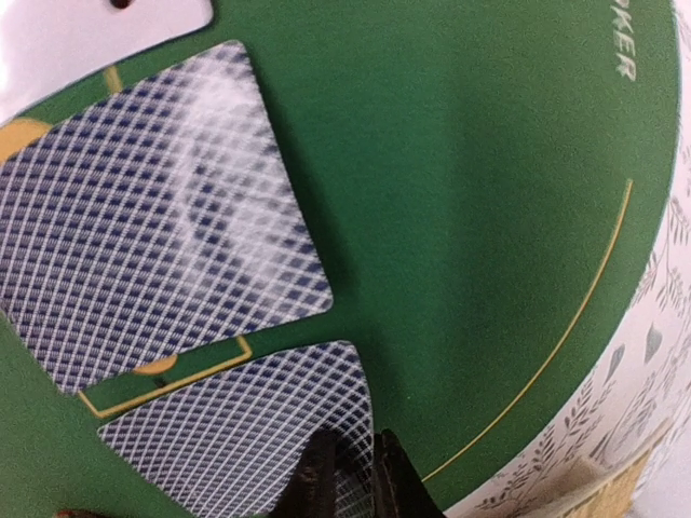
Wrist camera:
So how far away from us is the face-down card at column 216, row 437 in this picture?
A: 9.2 cm
B: 2.4 cm
C: 4.7 cm
Answer: A
left or right to line up w/ the face-down card at column 216, row 437?
A: left
B: right
Answer: A
